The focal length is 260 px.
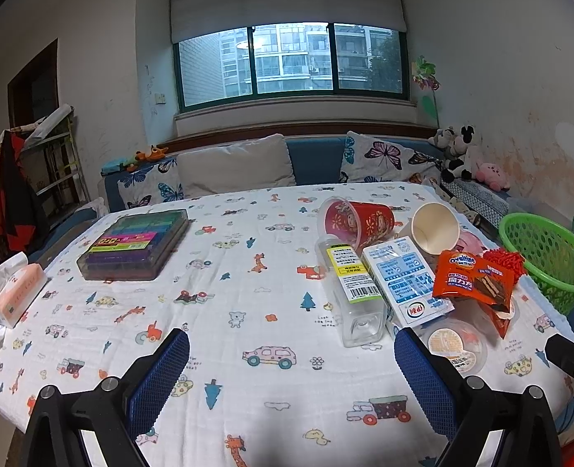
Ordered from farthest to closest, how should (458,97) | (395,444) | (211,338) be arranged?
1. (458,97)
2. (211,338)
3. (395,444)

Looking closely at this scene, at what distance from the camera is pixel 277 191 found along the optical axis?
0.69 metres

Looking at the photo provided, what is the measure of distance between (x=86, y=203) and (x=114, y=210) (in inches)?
14.38

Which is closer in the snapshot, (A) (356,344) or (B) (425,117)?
(A) (356,344)

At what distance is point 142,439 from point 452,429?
0.798 ft

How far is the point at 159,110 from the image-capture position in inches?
63.24

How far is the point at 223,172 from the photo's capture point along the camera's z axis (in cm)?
125.9

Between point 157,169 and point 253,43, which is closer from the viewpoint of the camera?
point 157,169

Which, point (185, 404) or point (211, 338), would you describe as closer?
point (185, 404)

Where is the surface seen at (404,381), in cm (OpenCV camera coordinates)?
(11.1, 13.7, 19.1)

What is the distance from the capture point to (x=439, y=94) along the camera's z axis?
1.42 meters

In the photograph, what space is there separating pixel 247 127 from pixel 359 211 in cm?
147.7

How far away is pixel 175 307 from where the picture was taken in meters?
0.31

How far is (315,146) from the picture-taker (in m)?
1.36

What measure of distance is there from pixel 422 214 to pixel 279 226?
280mm

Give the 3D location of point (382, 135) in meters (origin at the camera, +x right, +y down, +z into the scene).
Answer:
(0.655, -0.693, 1.593)

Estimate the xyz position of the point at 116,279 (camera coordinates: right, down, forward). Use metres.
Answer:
(-0.308, 0.074, 0.379)

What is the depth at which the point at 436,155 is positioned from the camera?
1.35m

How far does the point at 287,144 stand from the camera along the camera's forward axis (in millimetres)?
1364

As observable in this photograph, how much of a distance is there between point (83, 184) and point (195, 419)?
81.64 inches

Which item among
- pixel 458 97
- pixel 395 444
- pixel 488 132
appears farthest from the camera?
pixel 458 97

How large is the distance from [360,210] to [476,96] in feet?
4.96

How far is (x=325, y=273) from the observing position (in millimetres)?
352
